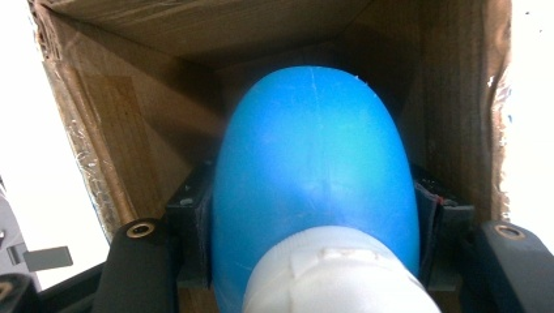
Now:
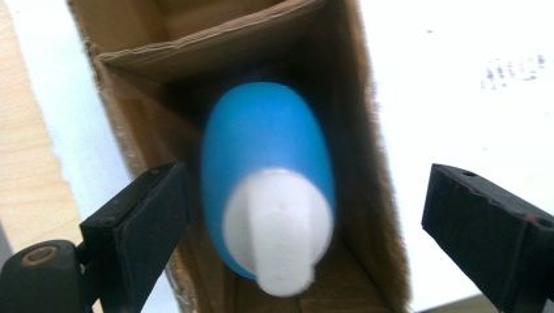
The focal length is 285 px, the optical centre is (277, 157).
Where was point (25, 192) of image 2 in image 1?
[25, 169]
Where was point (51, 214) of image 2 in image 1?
[50, 195]
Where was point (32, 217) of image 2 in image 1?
[31, 196]
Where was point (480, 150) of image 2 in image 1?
out of view
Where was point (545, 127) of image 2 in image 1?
out of view
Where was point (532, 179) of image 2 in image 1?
out of view
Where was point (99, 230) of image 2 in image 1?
on the gripper
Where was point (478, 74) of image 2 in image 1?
out of view
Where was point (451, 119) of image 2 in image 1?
[525, 136]
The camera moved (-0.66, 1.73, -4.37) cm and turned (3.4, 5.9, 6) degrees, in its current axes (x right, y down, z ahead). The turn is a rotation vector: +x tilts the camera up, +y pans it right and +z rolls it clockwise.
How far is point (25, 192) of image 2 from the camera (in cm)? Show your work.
In image 1: (25, 169)
Lens distortion: small
Without the rotation = (25, 169) rotated by (-3.4, -5.9, -6) degrees = (-31, 219)
Shift in x = -31 - 25 = -56 px
Pixels from centre = -31 - 277 = -308 px
Depth = (focal length * move right - pixels from centre * move ahead) / shift = (285 * (-0.66) - (-308) * (-4.37)) / (-56) = (-188.1 - 1345.96) / (-56) = -1534.06 / (-56) = 27.4 cm
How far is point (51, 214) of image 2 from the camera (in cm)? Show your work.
In image 1: (50, 195)
Lens distortion: small
Without the rotation = (50, 195) rotated by (-3.4, -5.9, -6) degrees = (1, 245)
Shift in x = 1 - 51 = -50 px
Pixels from centre = 1 - 277 = -276 px
Depth = (focal length * move right - pixels from centre * move ahead) / shift = (285 * (-0.66) - (-276) * (-4.37)) / (-50) = (-188.1 - 1206.12) / (-50) = -1394.22 / (-50) = 27.9 cm
